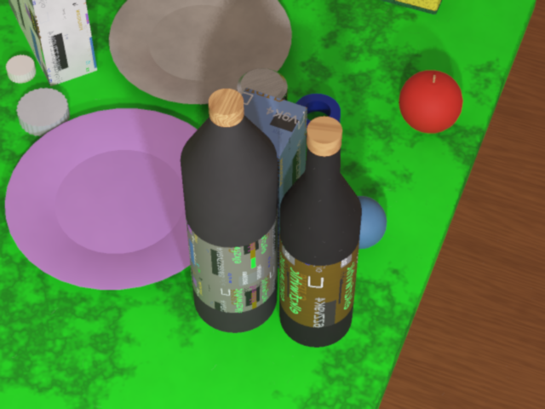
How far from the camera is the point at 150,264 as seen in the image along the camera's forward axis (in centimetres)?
134.5

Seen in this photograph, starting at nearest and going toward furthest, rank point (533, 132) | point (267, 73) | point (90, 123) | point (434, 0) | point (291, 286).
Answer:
point (291, 286), point (267, 73), point (90, 123), point (434, 0), point (533, 132)

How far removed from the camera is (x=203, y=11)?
1.580m

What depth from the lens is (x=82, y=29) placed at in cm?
146.4

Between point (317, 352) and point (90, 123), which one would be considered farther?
point (90, 123)

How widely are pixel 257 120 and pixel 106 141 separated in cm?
28.3

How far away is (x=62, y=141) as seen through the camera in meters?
1.445

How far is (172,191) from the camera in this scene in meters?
1.412

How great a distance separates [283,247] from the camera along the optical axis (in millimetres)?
1193

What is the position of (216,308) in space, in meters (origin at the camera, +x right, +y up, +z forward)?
(-0.056, -0.104, 1.275)

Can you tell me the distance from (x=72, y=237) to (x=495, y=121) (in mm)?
1363

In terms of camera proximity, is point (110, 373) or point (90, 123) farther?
point (90, 123)

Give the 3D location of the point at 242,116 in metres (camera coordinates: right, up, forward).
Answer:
(-0.026, 0.076, 1.091)

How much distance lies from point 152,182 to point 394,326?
32.0 centimetres

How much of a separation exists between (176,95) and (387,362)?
0.418 m

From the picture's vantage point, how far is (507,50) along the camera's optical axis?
154.4cm

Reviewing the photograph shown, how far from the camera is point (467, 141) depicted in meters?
1.459
